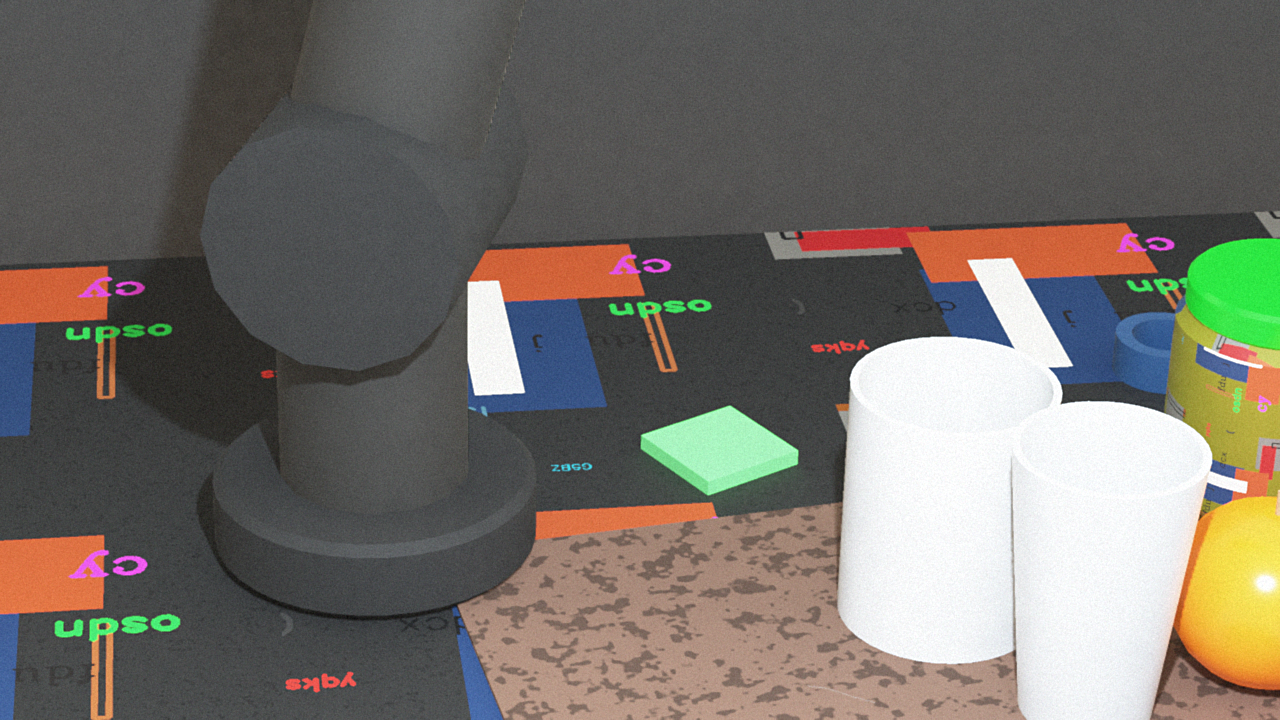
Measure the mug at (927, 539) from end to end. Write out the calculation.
Actual span ~ 13.1 cm
Endpoints: (906, 657), (965, 339)
Apparent span = sqrt((965 - 906)**2 + (657 - 339)**2) = 323 px
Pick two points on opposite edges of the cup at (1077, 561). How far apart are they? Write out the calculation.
Actual span ~ 6.4 cm
Endpoints: (1014, 561), (1187, 561)
Apparent span = 1187 - 1014 = 173 px
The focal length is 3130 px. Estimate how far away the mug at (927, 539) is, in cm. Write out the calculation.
Distance from the camera = focal length * actual span / apparent span = 3130 * 13.1 / 323 = 126.9 cm
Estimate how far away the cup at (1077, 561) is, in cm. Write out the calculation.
Distance from the camera = focal length * actual span / apparent span = 3130 * 6.4 / 173 = 115.8 cm
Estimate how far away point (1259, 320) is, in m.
1.256
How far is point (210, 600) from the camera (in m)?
1.282
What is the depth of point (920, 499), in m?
1.217
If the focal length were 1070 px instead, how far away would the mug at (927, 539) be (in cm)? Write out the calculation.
Distance from the camera = focal length * actual span / apparent span = 1070 * 13.1 / 323 = 43.4 cm
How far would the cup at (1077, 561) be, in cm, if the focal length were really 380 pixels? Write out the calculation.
Distance from the camera = focal length * actual span / apparent span = 380 * 6.4 / 173 = 14.1 cm
